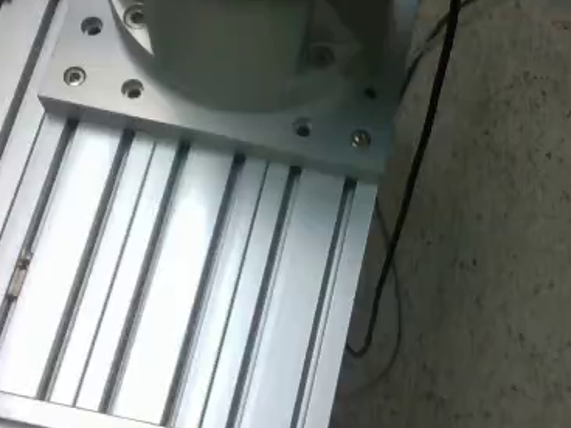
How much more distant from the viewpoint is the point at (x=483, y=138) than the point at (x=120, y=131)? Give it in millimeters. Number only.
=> 859
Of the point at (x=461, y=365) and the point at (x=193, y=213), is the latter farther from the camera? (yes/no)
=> no
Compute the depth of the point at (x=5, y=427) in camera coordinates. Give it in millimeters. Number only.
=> 462
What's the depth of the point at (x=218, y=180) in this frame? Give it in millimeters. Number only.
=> 499
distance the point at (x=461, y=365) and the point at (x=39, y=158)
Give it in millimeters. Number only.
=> 875
